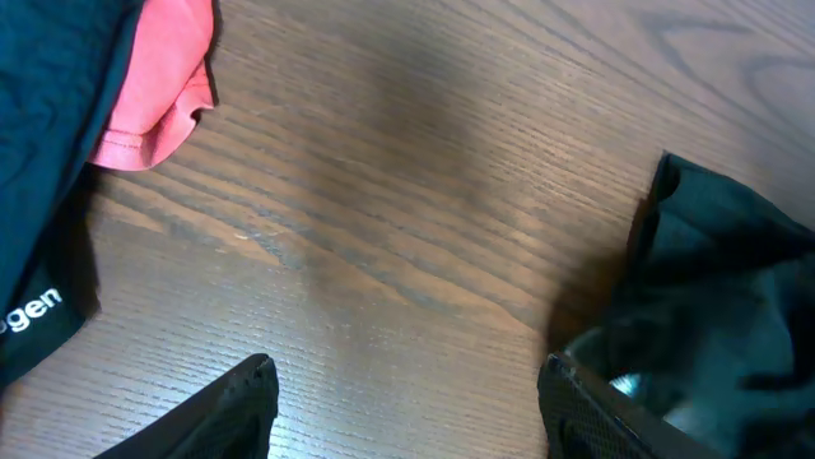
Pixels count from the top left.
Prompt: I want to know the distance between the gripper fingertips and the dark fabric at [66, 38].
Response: Around 20.0 cm, I'd say.

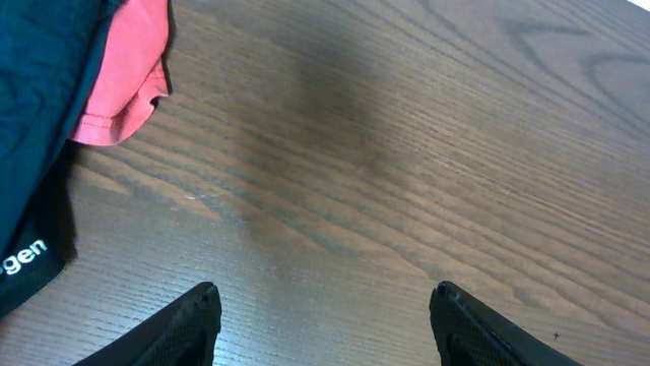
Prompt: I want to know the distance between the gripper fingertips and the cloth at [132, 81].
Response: Around 19.3 cm, I'd say.

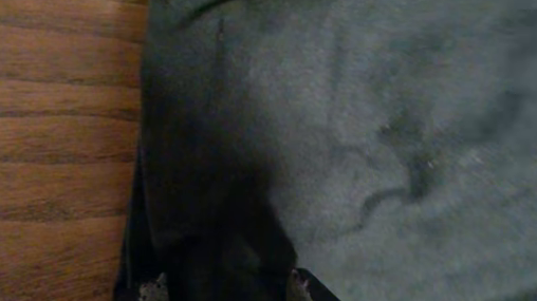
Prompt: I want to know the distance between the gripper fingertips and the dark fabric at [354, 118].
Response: Around 7.0 cm, I'd say.

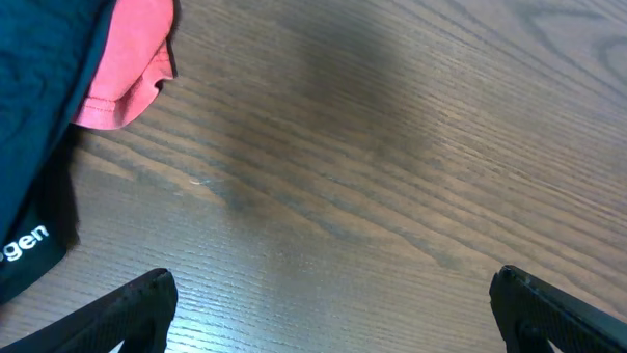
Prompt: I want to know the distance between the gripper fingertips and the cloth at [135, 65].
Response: Around 19.2 cm, I'd say.

